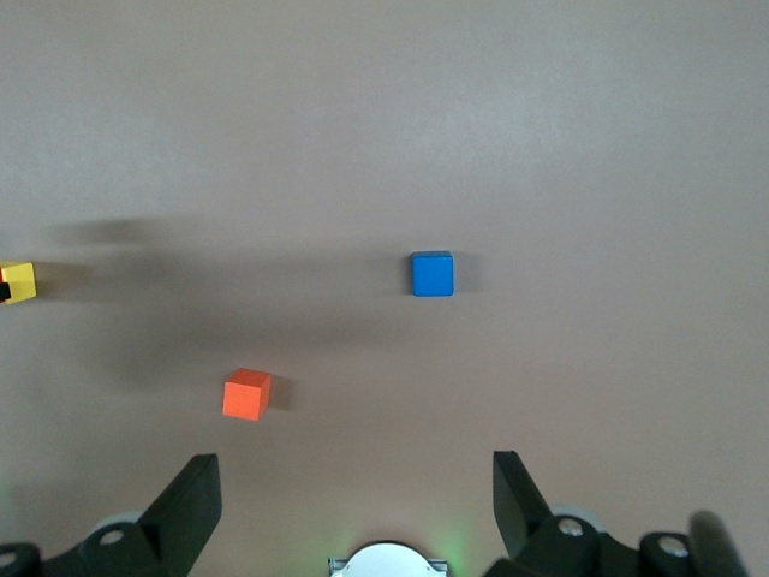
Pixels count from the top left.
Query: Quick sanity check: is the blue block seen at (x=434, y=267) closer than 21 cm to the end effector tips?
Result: No.
